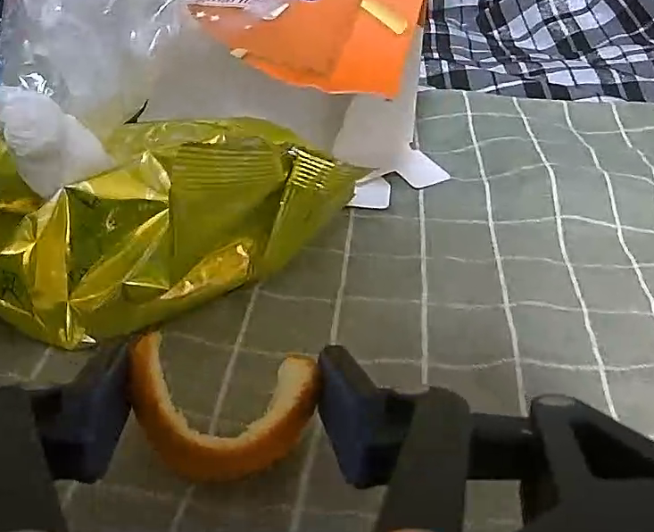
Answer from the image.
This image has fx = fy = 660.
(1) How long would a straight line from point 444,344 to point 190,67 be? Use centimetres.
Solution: 12.7
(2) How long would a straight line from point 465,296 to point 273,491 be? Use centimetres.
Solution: 10.7
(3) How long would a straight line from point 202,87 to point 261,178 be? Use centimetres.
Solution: 4.5
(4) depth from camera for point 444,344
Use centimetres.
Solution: 21.5
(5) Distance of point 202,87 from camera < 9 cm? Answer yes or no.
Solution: No.
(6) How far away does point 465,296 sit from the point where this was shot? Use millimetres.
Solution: 236
